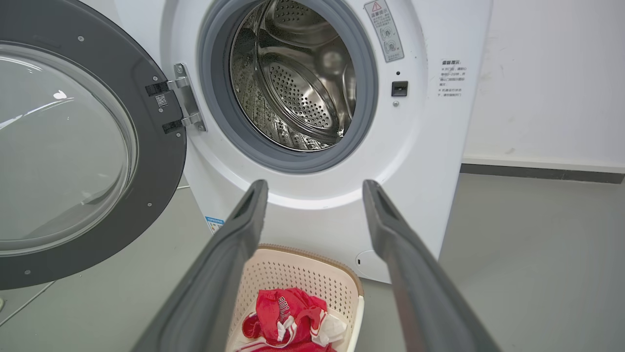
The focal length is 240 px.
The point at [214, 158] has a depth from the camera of 0.568 m.
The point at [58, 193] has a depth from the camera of 0.375 m.
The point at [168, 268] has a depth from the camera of 0.743 m.
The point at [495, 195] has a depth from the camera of 0.832 m.
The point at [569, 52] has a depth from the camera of 0.664 m.
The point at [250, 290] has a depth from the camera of 0.574 m.
